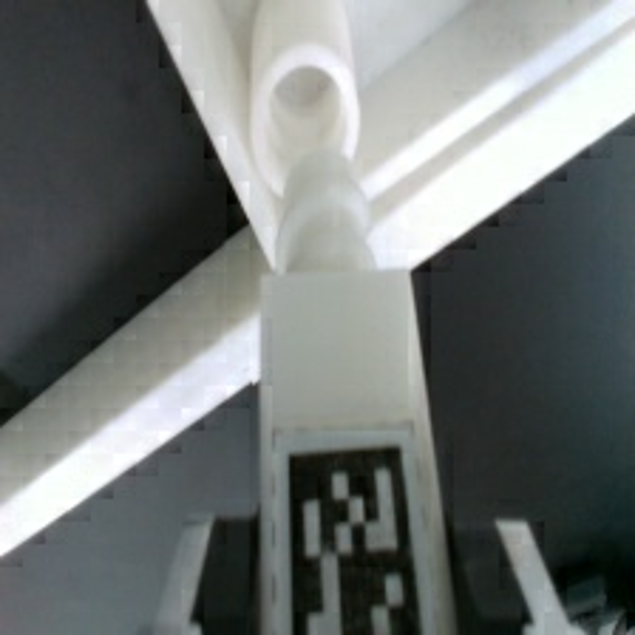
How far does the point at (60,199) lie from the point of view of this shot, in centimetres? 17.7 cm
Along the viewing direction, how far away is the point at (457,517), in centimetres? 34.6 cm
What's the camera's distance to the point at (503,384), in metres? 0.270 m
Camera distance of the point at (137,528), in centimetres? 29.8 cm
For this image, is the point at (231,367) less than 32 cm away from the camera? yes
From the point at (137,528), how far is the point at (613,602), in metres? 0.486 m
